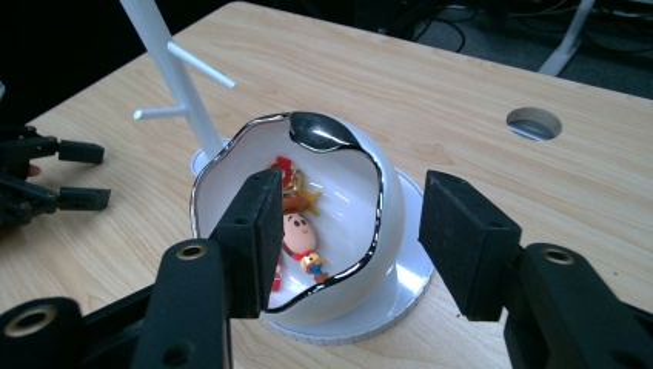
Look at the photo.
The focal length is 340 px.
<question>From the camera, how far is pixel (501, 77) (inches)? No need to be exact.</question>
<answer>Looks like 15 in.</answer>
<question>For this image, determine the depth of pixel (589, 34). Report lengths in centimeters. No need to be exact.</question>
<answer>The depth is 145 cm.</answer>
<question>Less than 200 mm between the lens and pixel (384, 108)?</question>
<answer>No.</answer>
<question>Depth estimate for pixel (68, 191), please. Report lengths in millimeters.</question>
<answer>303 mm, roughly.</answer>
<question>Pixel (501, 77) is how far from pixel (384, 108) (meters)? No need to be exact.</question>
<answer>Estimated: 0.14 m.</answer>
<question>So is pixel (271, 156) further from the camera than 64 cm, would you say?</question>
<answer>No.</answer>
